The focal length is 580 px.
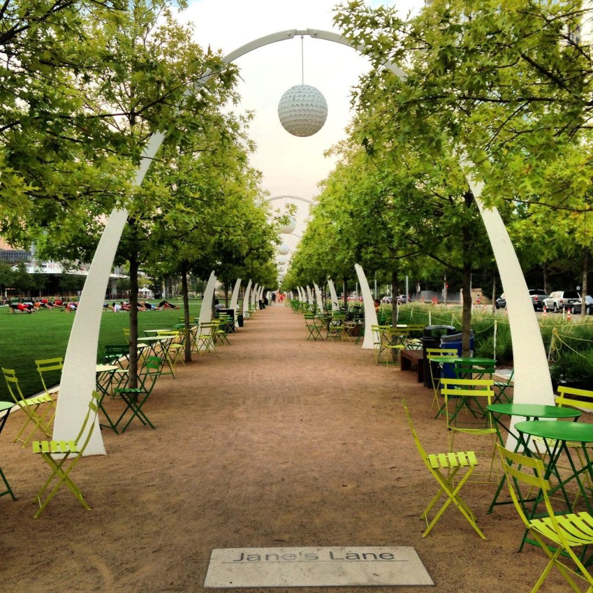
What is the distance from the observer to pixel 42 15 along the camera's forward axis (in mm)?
5441

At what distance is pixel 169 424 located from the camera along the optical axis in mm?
8781

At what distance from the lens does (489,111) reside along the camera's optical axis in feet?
19.4

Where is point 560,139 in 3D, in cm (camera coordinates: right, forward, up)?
(244, 534, 145)

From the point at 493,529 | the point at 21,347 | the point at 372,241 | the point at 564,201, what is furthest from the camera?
the point at 21,347

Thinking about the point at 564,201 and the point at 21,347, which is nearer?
the point at 564,201

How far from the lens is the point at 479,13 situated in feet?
17.9

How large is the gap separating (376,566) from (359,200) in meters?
9.06

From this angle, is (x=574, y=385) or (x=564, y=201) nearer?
(x=564, y=201)

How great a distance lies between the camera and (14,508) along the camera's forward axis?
17.4ft

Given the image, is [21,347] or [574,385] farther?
[21,347]

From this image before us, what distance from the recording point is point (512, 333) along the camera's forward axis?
7348 mm

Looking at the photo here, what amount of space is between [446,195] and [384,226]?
1768 mm

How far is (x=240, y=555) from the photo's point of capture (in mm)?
4246

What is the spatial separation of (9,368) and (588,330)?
14.5 m

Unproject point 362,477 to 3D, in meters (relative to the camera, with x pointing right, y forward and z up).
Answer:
(0.69, 6.11, -1.91)

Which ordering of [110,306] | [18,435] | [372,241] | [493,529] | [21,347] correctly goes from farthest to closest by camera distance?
[110,306] → [21,347] → [372,241] → [18,435] → [493,529]

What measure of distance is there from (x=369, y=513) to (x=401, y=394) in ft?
20.7

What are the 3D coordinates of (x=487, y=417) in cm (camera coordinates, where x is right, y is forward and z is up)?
(295, 892, -186)

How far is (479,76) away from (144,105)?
3.36 meters

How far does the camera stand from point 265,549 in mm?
4344

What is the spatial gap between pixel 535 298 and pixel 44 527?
48312 mm

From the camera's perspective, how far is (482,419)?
29.5ft
